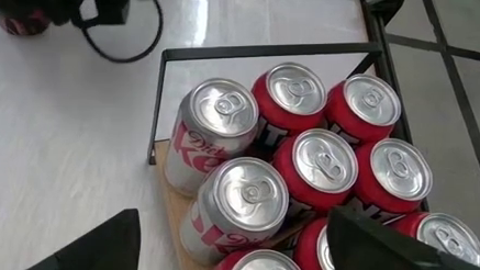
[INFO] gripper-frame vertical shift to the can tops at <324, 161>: Down: 32 mm.
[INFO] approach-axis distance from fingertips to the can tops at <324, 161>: 162 mm.
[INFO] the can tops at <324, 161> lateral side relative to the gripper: Right.
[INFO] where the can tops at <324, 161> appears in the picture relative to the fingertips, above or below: Above.
